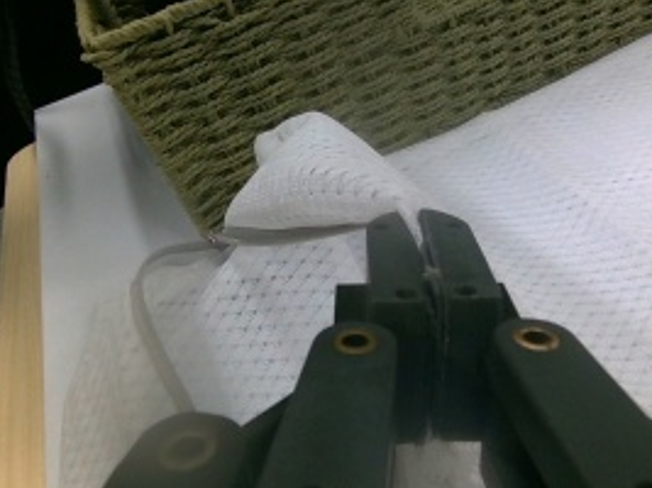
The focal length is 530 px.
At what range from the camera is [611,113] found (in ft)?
0.941

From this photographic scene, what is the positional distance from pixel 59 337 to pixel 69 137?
208mm

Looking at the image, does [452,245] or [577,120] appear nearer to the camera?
[452,245]

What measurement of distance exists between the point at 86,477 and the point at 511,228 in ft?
0.704

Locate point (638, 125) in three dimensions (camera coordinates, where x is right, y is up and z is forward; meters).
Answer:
(0.172, 0.065, 0.275)

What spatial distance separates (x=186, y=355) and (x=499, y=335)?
206 mm

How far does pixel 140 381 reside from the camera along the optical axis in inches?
9.89

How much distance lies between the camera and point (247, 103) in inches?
10.19

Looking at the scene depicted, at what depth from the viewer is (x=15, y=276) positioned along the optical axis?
35.2 cm

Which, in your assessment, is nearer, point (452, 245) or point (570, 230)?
point (452, 245)

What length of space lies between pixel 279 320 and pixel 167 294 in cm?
7.2

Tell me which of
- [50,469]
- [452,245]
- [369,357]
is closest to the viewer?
[369,357]

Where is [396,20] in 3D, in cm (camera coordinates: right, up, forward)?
(3.6, 11.4, 26.3)

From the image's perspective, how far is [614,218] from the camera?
0.784ft

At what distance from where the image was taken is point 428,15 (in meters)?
0.269

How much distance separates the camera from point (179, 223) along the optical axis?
1.059 feet

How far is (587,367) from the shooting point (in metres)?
0.064

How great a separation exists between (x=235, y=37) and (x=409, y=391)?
7.96 inches

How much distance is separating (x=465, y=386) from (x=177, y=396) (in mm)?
188

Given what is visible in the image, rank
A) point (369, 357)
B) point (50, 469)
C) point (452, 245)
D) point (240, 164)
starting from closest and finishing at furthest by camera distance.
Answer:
1. point (369, 357)
2. point (452, 245)
3. point (50, 469)
4. point (240, 164)

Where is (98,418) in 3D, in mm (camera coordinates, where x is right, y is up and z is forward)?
(-99, -77, 243)

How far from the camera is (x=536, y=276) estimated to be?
0.231 m
